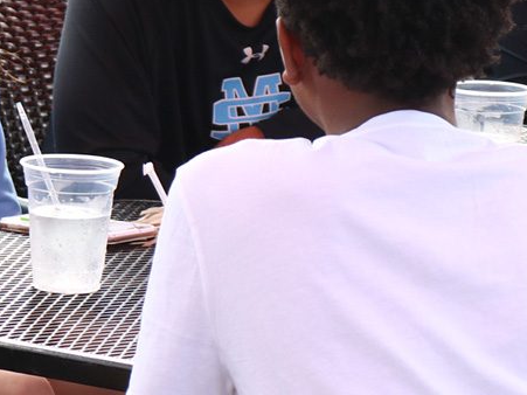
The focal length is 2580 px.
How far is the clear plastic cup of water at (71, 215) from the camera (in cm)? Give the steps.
Endpoints: (71, 154), (71, 294)
Actual size ≈ 13.0 cm
Size in pixels = 294 - 154 = 140 px
Distance = focal length * actual size / size in pixels = 2580 * 13.0 / 140 = 239.6 cm
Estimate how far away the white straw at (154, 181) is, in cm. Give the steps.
Endpoints: (145, 162), (165, 205)
Actual size ≈ 4.4 cm
Size in pixels = sqrt((165 - 145)^2 + (205 - 162)^2) = 47 px
Distance = focal length * actual size / size in pixels = 2580 * 4.4 / 47 = 241.5 cm
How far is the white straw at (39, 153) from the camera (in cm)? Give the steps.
Endpoints: (17, 102), (57, 205)
Actual size ≈ 10.6 cm
Size in pixels = sqrt((57 - 17)^2 + (205 - 102)^2) = 110 px
Distance = focal length * actual size / size in pixels = 2580 * 10.6 / 110 = 248.6 cm
